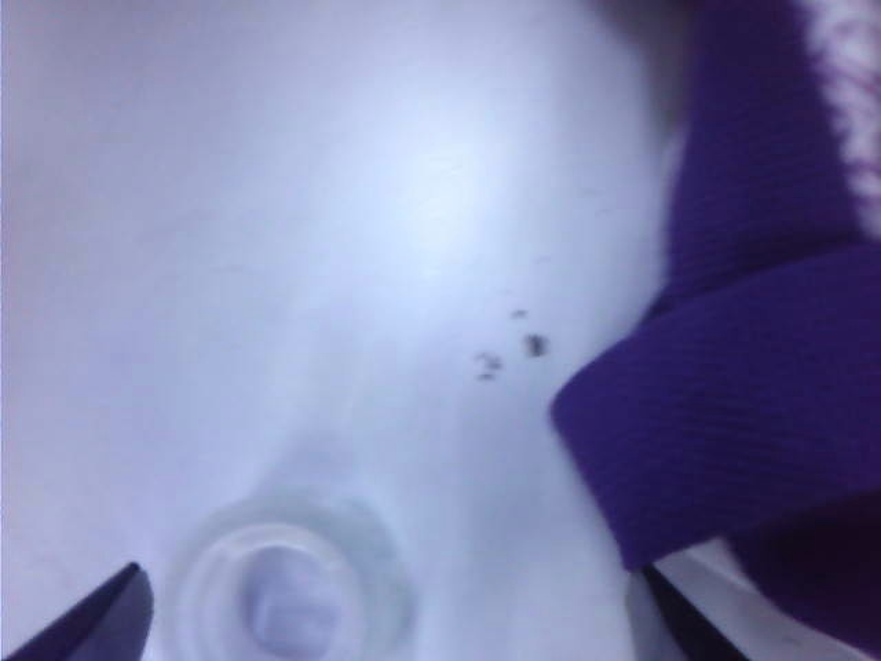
Getting the TCP in line with the cloth at (750, 358) takes 50 mm right and 34 mm up.
Before approaching the tape at (292, 585), the arm must first move 26 mm left and 40 mm down.
The tape at (292, 585) has a depth from the camera of 139 mm.
